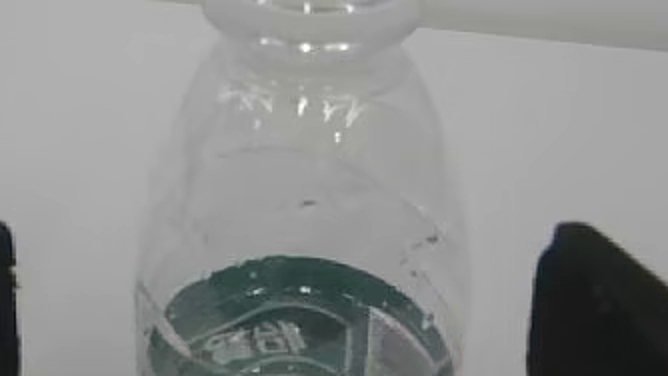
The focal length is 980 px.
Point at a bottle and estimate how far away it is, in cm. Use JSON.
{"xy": [305, 117], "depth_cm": 39.4}
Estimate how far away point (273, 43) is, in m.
0.446
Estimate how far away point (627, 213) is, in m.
0.349
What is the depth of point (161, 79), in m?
0.416
